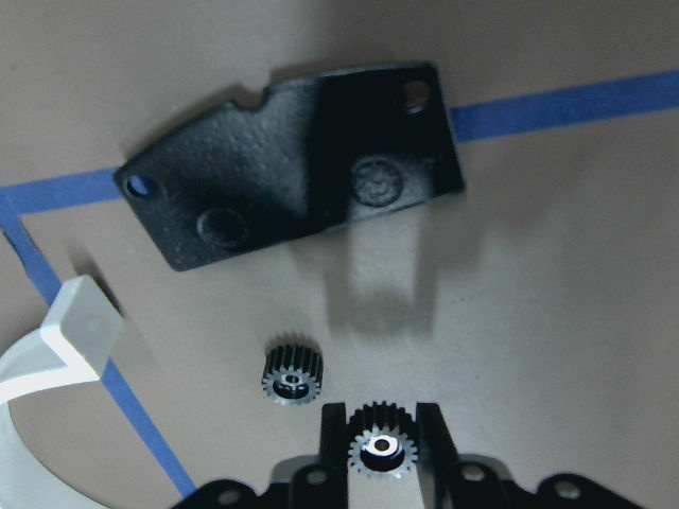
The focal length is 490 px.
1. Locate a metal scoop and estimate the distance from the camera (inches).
Not visible.
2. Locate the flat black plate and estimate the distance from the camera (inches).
<297, 164>, 5 in
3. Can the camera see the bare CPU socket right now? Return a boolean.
False
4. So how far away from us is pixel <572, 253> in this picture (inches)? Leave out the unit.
6
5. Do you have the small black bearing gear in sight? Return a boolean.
True
